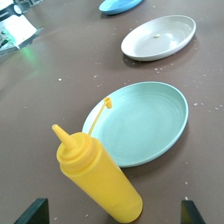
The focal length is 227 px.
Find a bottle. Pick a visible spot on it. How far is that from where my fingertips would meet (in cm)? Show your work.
Where the fingertips would meet: pixel (117, 204), depth ≈ 16.4 cm
Bottle: pixel (97, 177), depth ≈ 22.9 cm
Ahead = object depth − fingertip depth = 22.9 − 16.4 = 6.5 cm
Right of the fingertips ≈ -2.5 cm
Down from the fingertips ≈ -0.4 cm
Distance = √(ahead² + right² + down²) = √(6.5² + (-2.5)² + (-0.4)²) = 7.0 cm
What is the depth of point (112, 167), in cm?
24.6
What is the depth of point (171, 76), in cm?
49.4
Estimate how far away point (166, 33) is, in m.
0.606
